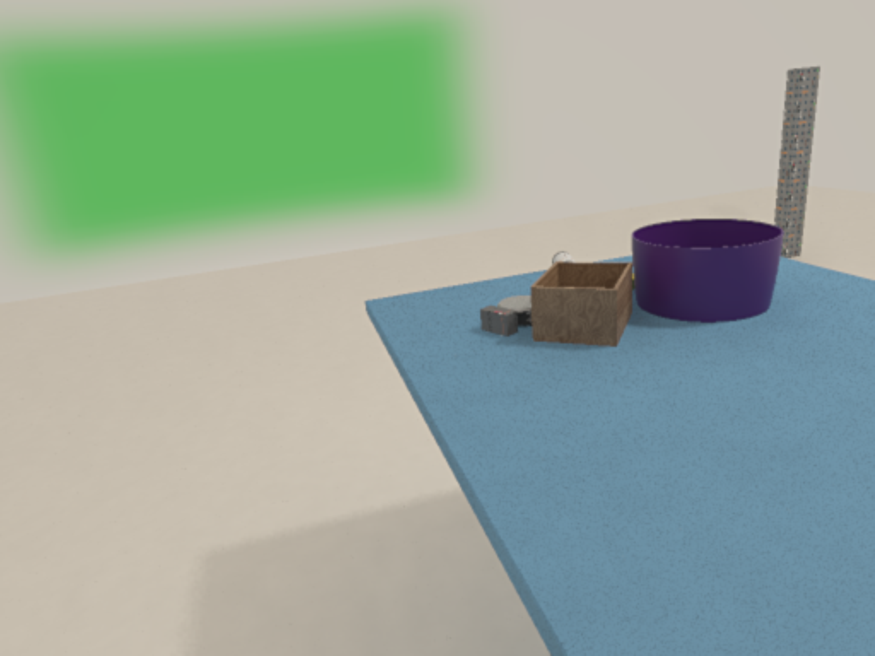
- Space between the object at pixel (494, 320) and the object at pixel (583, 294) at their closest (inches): 1.4
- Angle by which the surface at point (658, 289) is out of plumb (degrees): 5
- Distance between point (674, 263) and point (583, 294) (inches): 7.0
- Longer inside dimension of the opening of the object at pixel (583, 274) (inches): 5.9
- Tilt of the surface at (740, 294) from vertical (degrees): 5
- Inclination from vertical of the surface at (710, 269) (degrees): 3
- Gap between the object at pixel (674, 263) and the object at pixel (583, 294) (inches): 0.6
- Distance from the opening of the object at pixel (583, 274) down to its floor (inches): 3.5
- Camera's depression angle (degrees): 20
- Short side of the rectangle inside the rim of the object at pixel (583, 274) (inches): 4.9
